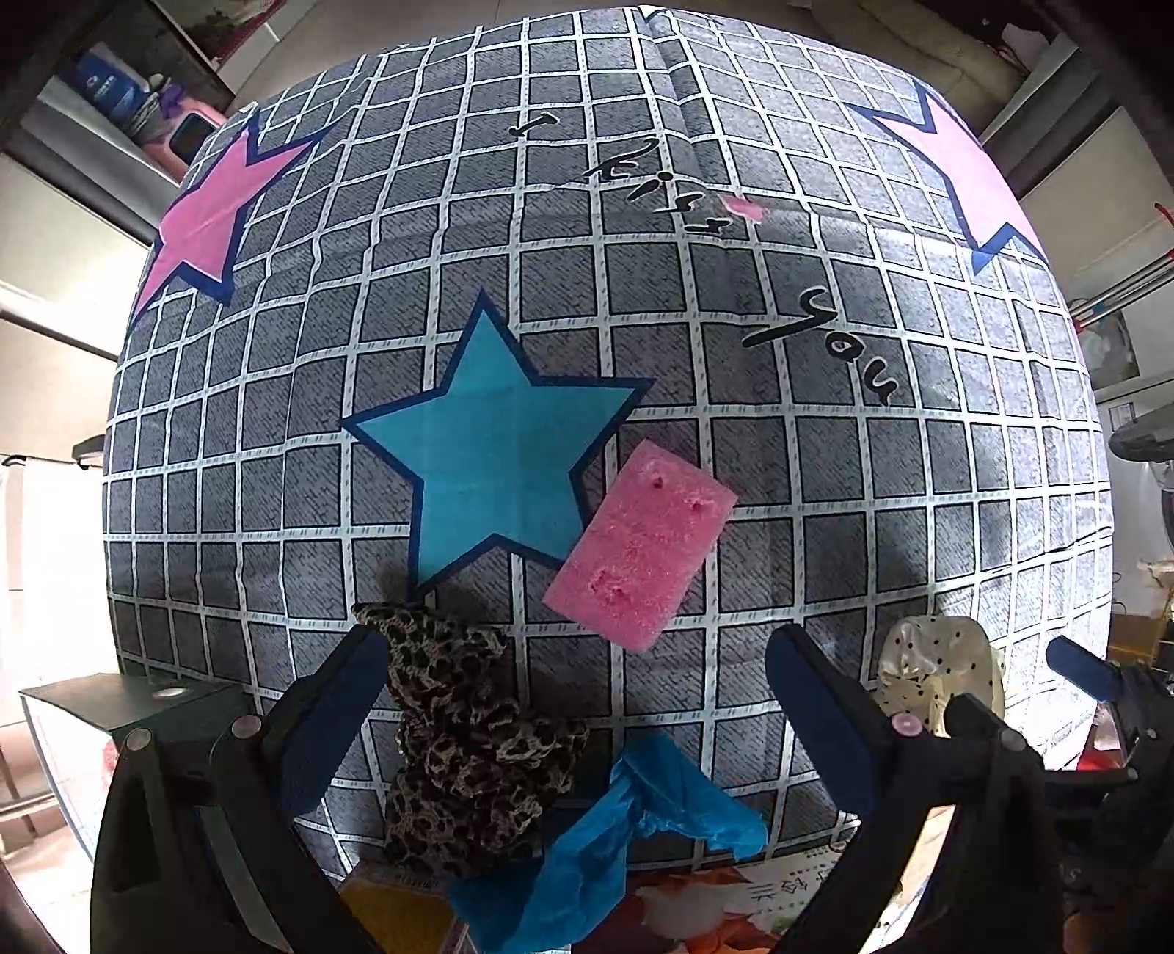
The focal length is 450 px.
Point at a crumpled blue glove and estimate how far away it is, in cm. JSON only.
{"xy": [624, 830], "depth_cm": 14.5}
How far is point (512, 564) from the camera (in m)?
0.180
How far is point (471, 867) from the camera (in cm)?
12.8
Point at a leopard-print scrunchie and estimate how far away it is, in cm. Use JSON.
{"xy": [470, 742], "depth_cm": 13.7}
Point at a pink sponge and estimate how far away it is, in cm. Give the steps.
Position in the image: (640, 545)
Endpoints: (593, 632), (694, 466)
Size in the image = sqrt((694 - 593)**2 + (632 - 466)**2) = 194 px
Actual size ~ 7.0 cm
Distance = focal length * actual size / size in the image = 450 * 7.0 / 194 = 16.2 cm
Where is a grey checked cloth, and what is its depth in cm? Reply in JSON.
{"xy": [734, 441], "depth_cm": 17.7}
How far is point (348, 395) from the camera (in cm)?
18.5
